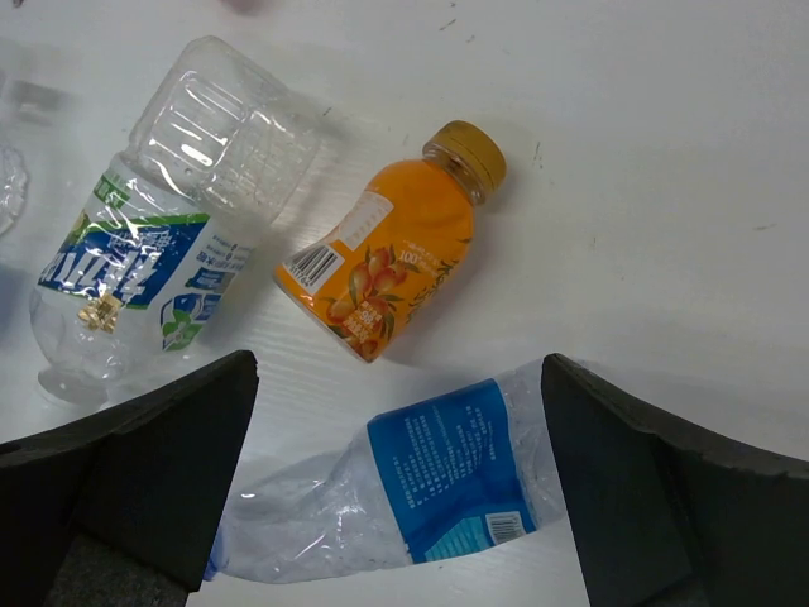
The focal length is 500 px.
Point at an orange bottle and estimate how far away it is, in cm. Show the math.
Location: (363, 278)
Opposite edges: (364, 190), (449, 276)
Size in the image = sqrt((449 - 364)**2 + (276 - 190)**2) = 121 px
Actual size ~ 5.4 cm
Distance = focal length * actual size / size in the image = 500 * 5.4 / 121 = 22.3 cm
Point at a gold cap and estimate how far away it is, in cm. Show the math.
Location: (459, 138)
Opposite edges: (443, 128), (503, 179)
Size in the image = sqrt((503 - 443)**2 + (179 - 128)**2) = 79 px
Actual size ~ 3.7 cm
Distance = focal length * actual size / size in the image = 500 * 3.7 / 79 = 23.4 cm
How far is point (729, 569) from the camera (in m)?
0.062
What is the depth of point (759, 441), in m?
0.254
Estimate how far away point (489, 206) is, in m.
0.265
